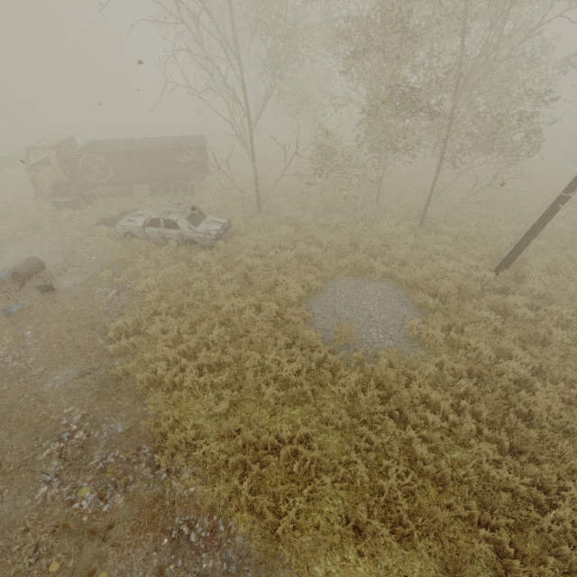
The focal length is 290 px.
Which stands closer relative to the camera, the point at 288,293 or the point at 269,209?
the point at 288,293

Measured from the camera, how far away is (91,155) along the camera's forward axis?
1330 cm

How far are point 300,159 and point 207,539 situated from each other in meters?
19.8

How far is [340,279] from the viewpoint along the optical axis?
9766mm

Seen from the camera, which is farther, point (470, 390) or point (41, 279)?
point (41, 279)

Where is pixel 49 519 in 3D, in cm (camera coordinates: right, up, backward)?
(-388, -374, -467)

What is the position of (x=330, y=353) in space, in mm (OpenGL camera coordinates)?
(999, -1558, -6875)

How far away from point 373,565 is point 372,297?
6.26m

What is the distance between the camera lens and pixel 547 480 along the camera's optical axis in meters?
4.66

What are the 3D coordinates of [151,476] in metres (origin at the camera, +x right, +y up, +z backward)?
(-2.44, -3.35, -5.15)

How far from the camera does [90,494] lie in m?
4.94

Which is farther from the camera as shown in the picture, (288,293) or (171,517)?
(288,293)

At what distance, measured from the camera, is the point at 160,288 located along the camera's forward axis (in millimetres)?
9109

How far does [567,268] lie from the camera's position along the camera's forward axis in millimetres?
9758

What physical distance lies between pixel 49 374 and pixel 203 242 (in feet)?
20.1

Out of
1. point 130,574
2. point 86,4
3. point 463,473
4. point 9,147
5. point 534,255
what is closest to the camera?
point 130,574

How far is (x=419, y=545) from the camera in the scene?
4.14 metres

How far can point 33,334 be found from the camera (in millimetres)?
7852

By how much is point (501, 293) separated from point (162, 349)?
940cm

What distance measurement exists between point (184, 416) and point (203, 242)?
22.2 feet

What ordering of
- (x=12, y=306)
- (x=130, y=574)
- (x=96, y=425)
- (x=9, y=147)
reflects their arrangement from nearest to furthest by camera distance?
1. (x=130, y=574)
2. (x=96, y=425)
3. (x=12, y=306)
4. (x=9, y=147)

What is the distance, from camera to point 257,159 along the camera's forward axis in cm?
1981
